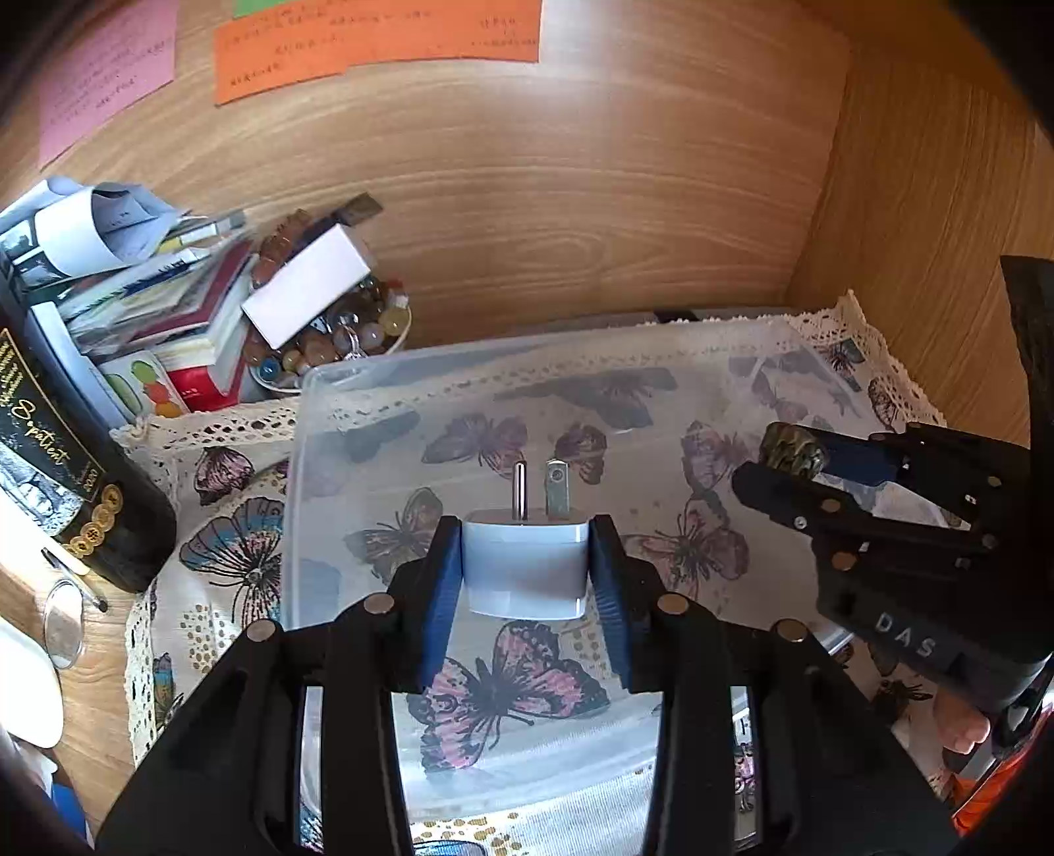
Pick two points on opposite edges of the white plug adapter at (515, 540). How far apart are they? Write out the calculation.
True size ~ 3.4 cm
Opposite edges: (462, 540), (587, 540)
Apparent size = 587 - 462 = 125 px
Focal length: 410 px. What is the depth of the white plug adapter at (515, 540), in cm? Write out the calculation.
Depth = focal length * true size / apparent size = 410 * 3.4 / 125 = 11.2 cm
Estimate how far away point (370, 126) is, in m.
0.184
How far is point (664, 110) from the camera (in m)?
0.216
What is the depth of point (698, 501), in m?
0.200
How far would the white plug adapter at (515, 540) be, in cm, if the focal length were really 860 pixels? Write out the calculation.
Depth = focal length * true size / apparent size = 860 * 3.4 / 125 = 23.4 cm
